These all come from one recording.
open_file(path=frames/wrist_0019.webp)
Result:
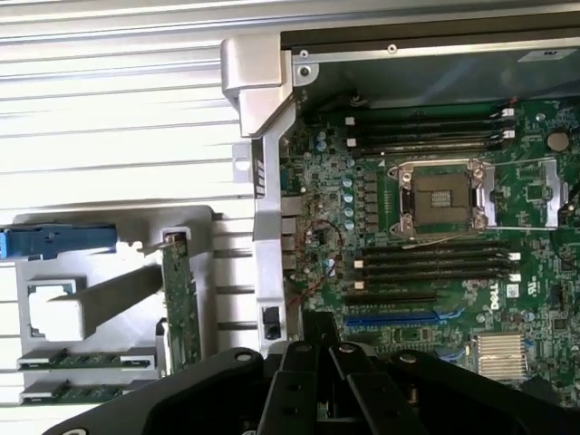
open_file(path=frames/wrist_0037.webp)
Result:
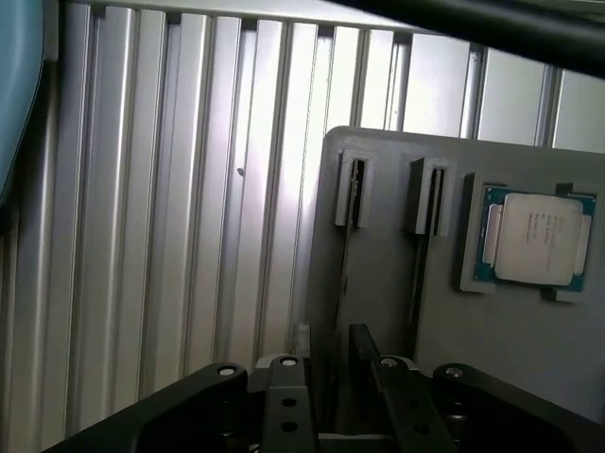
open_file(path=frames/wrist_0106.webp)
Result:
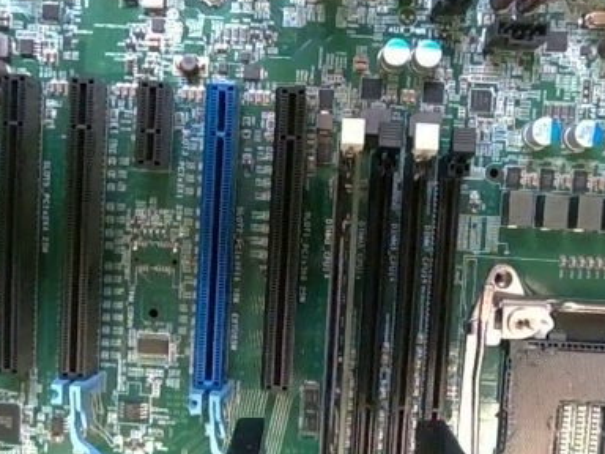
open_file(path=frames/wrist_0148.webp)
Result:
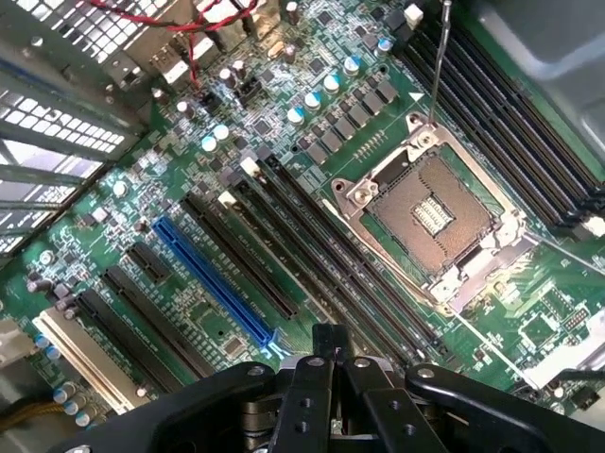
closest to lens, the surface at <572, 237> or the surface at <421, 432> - The surface at <421, 432>.
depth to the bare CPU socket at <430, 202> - 20.9 centimeters.
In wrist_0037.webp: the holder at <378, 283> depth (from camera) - 19.1 centimeters.
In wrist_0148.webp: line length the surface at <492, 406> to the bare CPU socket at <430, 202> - 13.7 centimeters.
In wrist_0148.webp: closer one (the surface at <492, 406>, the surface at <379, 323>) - The surface at <492, 406>.
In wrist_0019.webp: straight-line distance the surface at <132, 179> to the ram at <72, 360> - 20.1 centimeters.
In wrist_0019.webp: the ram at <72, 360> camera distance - 37.2 centimeters.
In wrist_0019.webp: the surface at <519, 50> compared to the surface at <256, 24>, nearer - The surface at <519, 50>.
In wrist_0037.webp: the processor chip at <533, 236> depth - 17.5 centimeters.
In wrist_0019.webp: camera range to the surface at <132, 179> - 38.5 centimeters.
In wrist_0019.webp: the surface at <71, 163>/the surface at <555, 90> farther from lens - The surface at <71, 163>.
